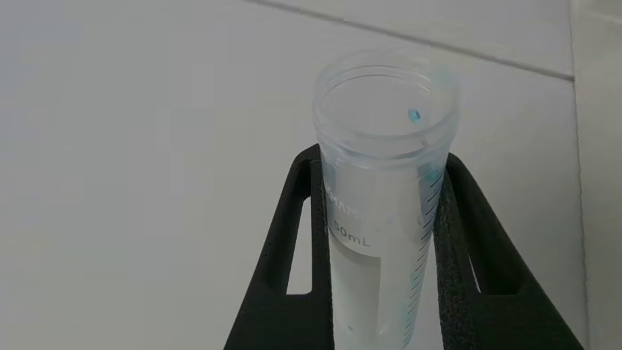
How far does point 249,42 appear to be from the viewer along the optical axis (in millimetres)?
349

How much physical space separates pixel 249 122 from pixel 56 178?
133 millimetres

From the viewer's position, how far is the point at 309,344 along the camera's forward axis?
0.072m

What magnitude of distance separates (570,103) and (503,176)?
4.15 inches

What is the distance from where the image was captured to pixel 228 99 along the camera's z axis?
0.332 m

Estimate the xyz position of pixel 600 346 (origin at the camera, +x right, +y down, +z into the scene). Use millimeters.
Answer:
(206, 122, 295)

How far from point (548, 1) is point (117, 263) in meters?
0.433

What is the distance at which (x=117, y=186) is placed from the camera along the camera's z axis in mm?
302

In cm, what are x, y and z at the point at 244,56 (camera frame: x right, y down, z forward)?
(-5.1, -9.2, 34.5)

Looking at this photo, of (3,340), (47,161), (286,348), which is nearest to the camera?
(286,348)

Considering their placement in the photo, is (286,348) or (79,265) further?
(79,265)

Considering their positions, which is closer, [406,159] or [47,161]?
[406,159]

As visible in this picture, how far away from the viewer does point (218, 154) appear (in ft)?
1.039

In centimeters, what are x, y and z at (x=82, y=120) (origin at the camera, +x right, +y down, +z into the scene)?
(-15.9, -3.8, 31.4)

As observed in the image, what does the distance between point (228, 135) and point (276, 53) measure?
3.14 inches

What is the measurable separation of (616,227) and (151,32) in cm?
37.6

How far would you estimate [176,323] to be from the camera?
27.5 centimetres

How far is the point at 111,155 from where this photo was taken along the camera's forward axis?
12.15 inches

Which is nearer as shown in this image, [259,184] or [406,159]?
[406,159]

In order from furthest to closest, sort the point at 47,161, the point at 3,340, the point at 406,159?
the point at 47,161 > the point at 3,340 > the point at 406,159

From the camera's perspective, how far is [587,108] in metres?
0.352

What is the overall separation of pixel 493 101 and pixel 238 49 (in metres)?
0.214

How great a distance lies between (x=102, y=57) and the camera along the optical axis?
1.085ft
